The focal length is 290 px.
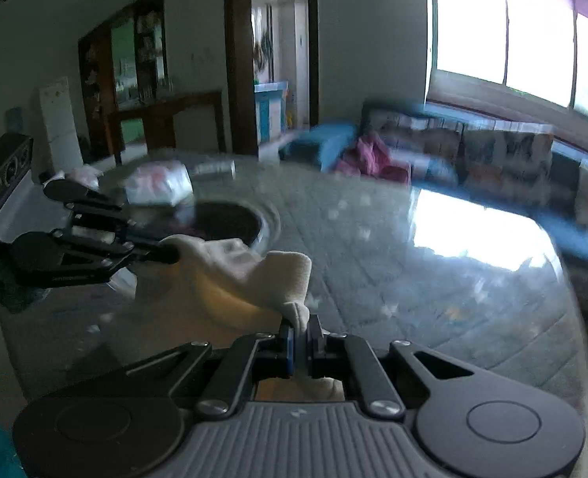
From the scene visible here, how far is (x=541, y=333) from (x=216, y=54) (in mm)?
2733

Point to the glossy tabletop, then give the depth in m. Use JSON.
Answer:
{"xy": [476, 238], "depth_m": 0.426}

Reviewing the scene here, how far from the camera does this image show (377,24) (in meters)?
1.507

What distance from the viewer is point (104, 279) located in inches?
7.37

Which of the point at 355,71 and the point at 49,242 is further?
the point at 355,71

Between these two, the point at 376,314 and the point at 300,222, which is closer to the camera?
the point at 376,314

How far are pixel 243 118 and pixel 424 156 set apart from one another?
63.09 inches

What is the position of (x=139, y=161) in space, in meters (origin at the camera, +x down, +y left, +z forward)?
(-0.258, 0.507, 0.848)

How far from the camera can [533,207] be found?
1278 millimetres

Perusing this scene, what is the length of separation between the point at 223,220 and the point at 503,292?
0.449 meters

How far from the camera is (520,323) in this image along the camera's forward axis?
26.6cm

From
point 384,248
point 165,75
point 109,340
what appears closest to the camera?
point 109,340

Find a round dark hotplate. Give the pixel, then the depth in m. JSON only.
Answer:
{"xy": [228, 222], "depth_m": 0.484}

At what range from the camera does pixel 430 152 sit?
1558 millimetres

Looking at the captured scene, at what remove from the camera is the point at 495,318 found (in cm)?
27.8

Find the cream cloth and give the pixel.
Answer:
[235,278]

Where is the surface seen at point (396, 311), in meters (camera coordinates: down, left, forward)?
(0.080, -0.113, 0.305)

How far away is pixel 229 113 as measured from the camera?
7.822 ft

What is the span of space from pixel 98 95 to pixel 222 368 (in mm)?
4715

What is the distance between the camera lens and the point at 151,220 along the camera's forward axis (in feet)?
1.656
